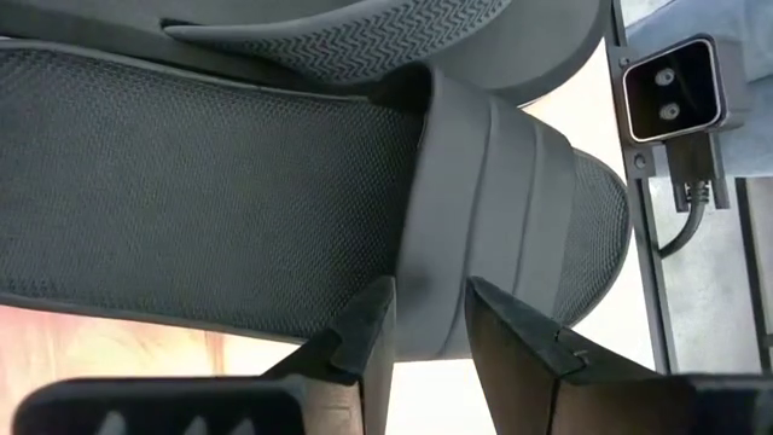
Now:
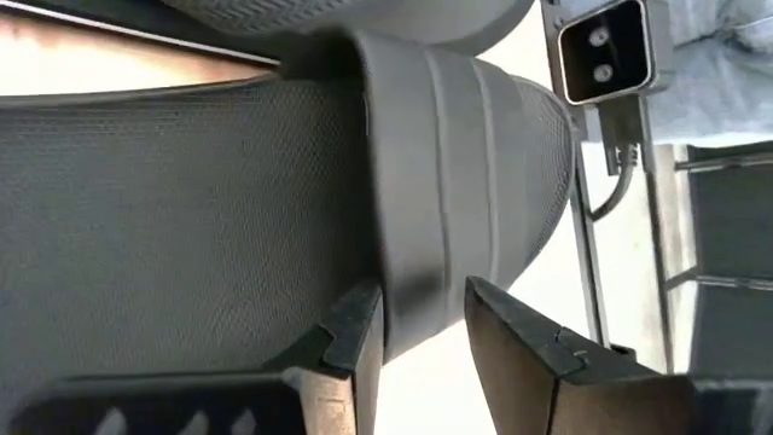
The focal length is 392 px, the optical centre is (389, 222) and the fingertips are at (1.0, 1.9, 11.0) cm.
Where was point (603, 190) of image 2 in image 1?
[671, 227]
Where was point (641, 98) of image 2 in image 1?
[712, 136]
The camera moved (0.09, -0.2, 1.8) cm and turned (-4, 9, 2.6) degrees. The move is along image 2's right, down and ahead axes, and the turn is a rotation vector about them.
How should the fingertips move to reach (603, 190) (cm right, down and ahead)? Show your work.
In image 1: (671, 227)
Lens distortion: small, but there's too little parallax to triangulate reliably
Depth ≈ 22.5 cm
Right of the camera = (x − centre x) × depth ÷ focal length = (603 − 389) × 22.5 ÷ 392 = 12.3 cm
Down from the camera = (y − centre y) × depth ÷ focal length = (190 − 222) × 22.5 ÷ 392 = -1.8 cm
From the fingertips = (right, down, depth) − fingertips = (12.3, -1.8, 22.5) − (1.0, 1.9, 11.0) = (11.3, -3.7, 11.5) cm
Would the fingertips close on that exact spot? no
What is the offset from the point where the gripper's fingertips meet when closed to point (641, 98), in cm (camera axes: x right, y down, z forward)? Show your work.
In image 1: (712, 136)
Lens distortion: small
Without the rotation = (712, 136) rotated by (4, -9, -2.6) degrees = (620, 105)
Disparity in x = 620 − 641 = -21 px
Pixels from centre = 620 − 389 = 231 px
Depth = (focal length × move right − pixels from centre × move ahead) ÷ disparity = (392 × 0.09 − 231 × 1.8) ÷ (-21) = (35.28 − 415.8) ÷ (-21) = -380.52 ÷ (-21) = 18.1 cm
Right of the camera ≈ 11.8 cm
Down from the camera ≈ -5.8 cm
From the fingertips = (right, down, depth) − fingertips = (11.8, -5.8, 18.1) − (1.0, 1.9, 11.0) = (10.8, -7.7, 7.1) cm
Would the fingertips close on that exact spot? no
